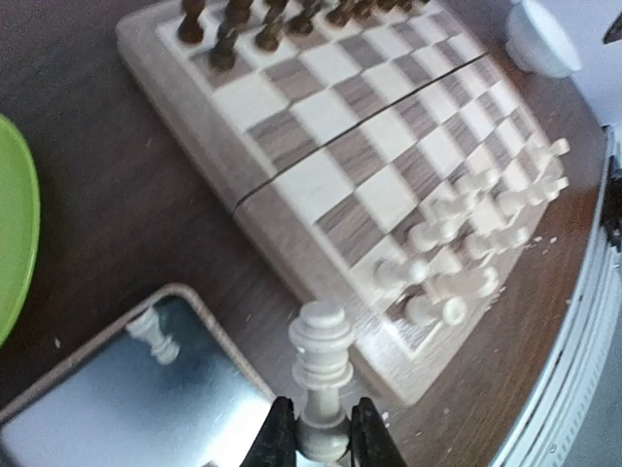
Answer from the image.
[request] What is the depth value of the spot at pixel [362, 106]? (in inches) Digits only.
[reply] 7.3
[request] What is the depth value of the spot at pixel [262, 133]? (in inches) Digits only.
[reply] 6.3
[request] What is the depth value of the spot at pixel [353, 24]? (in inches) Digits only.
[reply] 7.9
